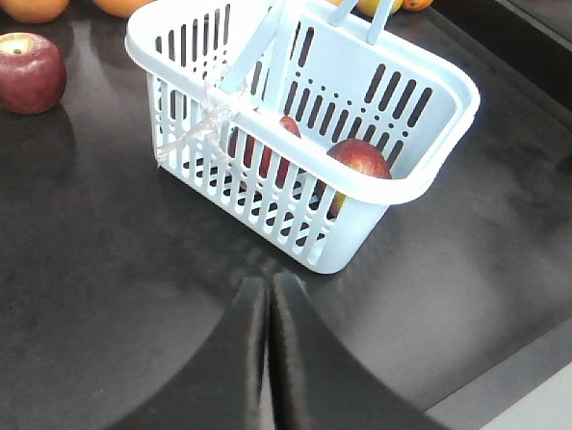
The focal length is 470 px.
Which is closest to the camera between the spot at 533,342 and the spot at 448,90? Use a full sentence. Weighing the spot at 533,342 against the spot at 448,90 for camera distance, the nearer is the spot at 533,342.
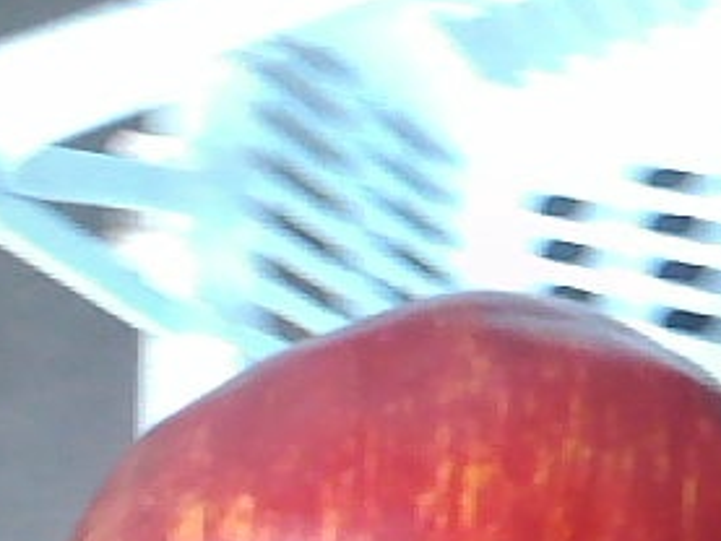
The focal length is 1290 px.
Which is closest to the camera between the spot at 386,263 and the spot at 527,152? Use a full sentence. Weighing the spot at 386,263 against the spot at 527,152 for camera distance, the nearer is the spot at 386,263.
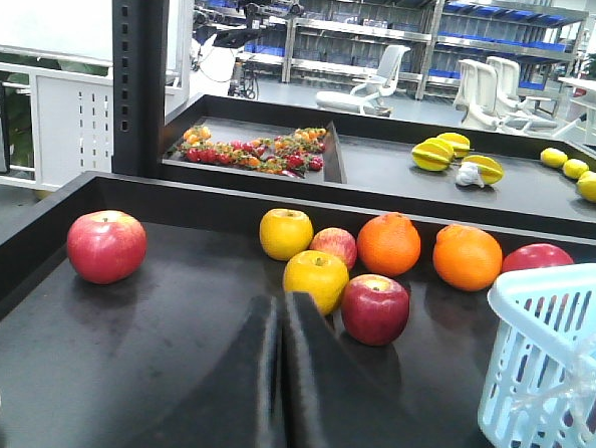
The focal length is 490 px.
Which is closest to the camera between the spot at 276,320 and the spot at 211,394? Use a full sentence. Weighing the spot at 276,320 against the spot at 211,394 for camera distance, the nearer is the spot at 211,394.
